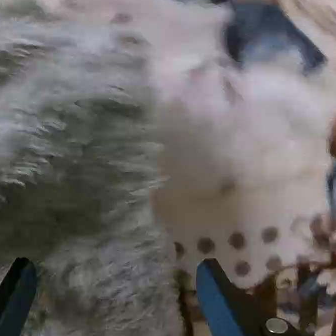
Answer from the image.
What's the camera depth reading for the spot at (186, 219)?
Answer:
211 mm
Say the depth of the spot at (233, 298).
Answer:
96 mm
Estimate depth: the spot at (4, 3).
Answer:
193 mm
How far from the spot at (180, 163) is the spot at (335, 242)?
Answer:
121 mm
What's the distance from my viewpoint to the spot at (286, 335)?
Answer:
75 mm
How far does the spot at (180, 163) lie from the point of view of this shot?
Answer:
204 mm
What distance separates the spot at (302, 19) from the camera?
Answer:
176 mm
Determine whether the spot at (335, 242) is positioned at a distance of less than 400 mm from the camera.
Answer:
yes
